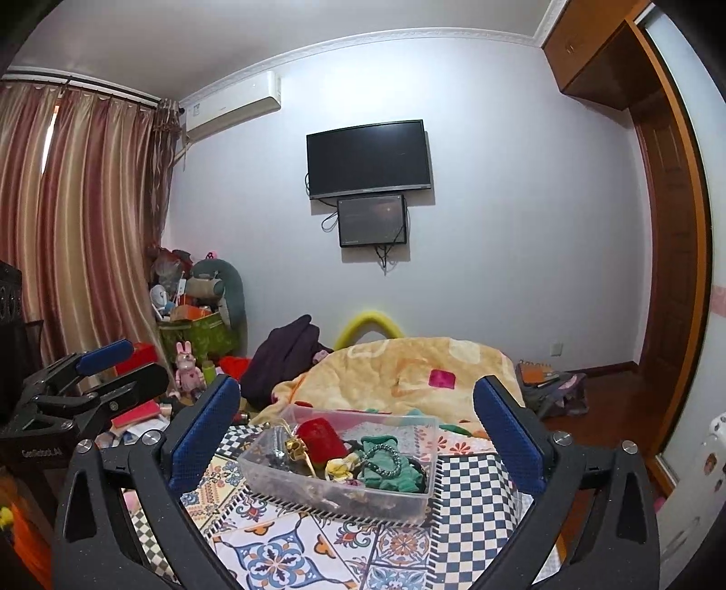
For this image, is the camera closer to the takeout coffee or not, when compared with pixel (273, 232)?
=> I can't spot any takeout coffee.
